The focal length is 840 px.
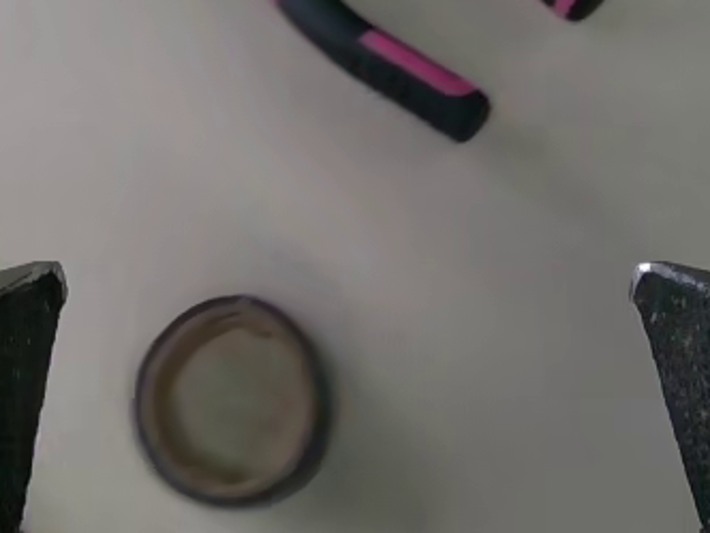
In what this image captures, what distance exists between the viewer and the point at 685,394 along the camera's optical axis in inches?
3.74

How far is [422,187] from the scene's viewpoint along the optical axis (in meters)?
0.18

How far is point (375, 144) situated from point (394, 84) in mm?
14

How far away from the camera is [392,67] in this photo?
18.4 centimetres

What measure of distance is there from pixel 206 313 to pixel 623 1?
0.12 meters

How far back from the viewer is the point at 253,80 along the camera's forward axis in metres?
0.20

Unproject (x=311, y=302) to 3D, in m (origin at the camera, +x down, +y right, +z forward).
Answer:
(0.007, -0.010, 0.180)

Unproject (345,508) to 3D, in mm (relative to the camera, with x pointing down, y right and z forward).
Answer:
(47, -2, 167)

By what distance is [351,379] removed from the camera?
0.17 metres

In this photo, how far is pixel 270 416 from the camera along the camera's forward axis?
175 millimetres

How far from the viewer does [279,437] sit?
174 millimetres

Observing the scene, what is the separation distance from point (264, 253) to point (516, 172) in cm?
5.7

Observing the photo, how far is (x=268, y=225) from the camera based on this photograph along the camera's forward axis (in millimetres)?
186

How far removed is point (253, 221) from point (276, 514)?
0.06 m

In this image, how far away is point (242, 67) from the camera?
19.8cm

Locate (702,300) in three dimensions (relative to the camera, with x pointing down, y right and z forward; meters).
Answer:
(0.003, 0.036, 0.091)
